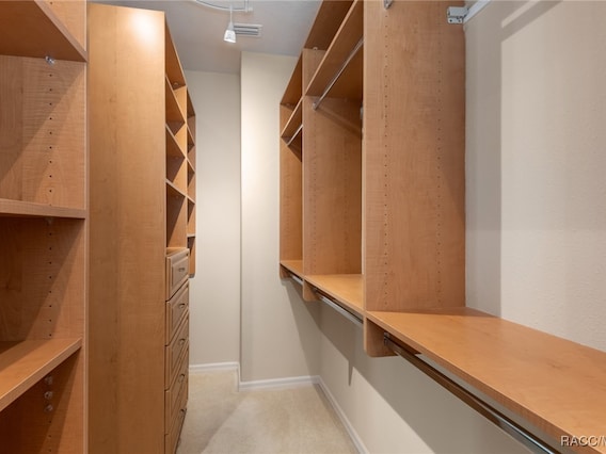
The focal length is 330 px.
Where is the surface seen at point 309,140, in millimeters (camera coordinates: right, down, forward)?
(41, -518, 1964)

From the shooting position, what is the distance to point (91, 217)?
1.57 metres

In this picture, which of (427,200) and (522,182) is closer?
(522,182)

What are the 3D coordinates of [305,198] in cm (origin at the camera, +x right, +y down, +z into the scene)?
(2, -17, 197)

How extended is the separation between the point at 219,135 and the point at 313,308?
73.0 inches

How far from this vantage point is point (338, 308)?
59.1 inches

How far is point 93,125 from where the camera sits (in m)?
1.58

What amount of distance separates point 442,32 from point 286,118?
1852 mm

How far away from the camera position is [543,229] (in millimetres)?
839

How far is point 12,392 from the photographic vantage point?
0.63m

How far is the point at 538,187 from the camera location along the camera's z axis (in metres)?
0.85

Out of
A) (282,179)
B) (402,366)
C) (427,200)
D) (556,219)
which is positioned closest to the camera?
(556,219)

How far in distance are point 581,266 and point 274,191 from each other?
7.54 ft

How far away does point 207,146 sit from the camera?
3.14 m

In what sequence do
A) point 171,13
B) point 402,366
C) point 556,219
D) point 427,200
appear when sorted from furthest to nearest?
point 171,13
point 402,366
point 427,200
point 556,219

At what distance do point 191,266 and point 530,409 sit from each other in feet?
9.45

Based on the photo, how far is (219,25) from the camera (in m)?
2.35

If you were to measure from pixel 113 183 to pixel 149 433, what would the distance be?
1.25 meters

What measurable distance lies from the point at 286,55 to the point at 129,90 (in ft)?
5.31

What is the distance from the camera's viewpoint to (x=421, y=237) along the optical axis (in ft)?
3.56

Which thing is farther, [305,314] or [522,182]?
[305,314]

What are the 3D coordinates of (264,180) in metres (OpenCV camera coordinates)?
(-0.34, -0.40, 2.82)
